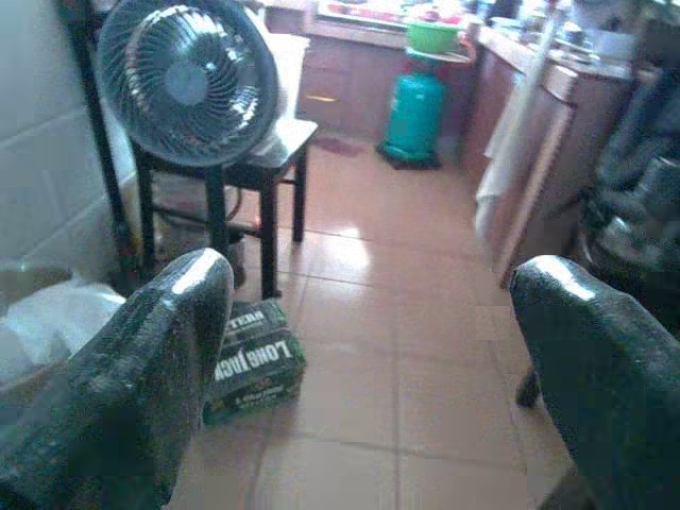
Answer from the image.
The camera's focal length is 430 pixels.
I need the actual distance from point [492, 156] to point [606, 253], not the on-screen one. Use inches.
24.7 inches
I'm wondering how far point [650, 26] is from point [410, 421]. Use inches.
42.8 inches
Point [592, 40] is how far from point [309, 415] (inches)?
45.3 inches
From this vantage point, how far off is point [650, 26] (inches)?
40.6 inches
In this image, is point [492, 156] over 30 inches away from the camera? (Y/N)
Y
Need depth of point [606, 253] from the camera. Use inches.
34.3 inches
Compute the depth of point [592, 40] in camera coordinates. Use inches.
43.1 inches
Depth of point [410, 421] from the viewer (inches)?
37.2 inches
